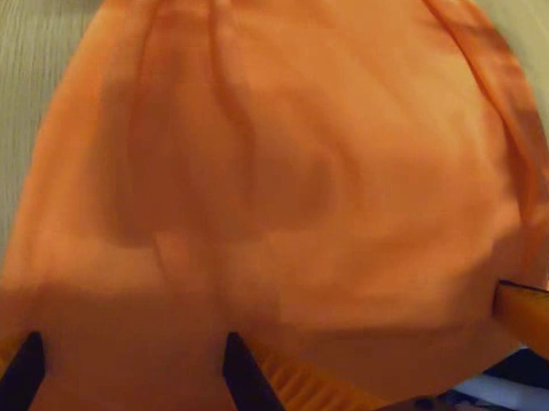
Of pixel column 149, row 150 and pixel column 350, row 78, the camera is farther from pixel column 350, row 78.
The estimated depth of pixel column 94, row 228 from the camera is 126 mm.
From the viewpoint of this photo, pixel column 257, row 86 is 150 mm away.
The direct distance between pixel column 257, row 86 and pixel column 94, row 228 works out to 95 mm.
The vector from pixel column 149, row 150 to pixel column 182, row 387 has a length of 112 mm.
Pixel column 182, row 387 sits 132 mm from the camera.
Measured from the camera, pixel column 117, row 402 is 123 mm away.
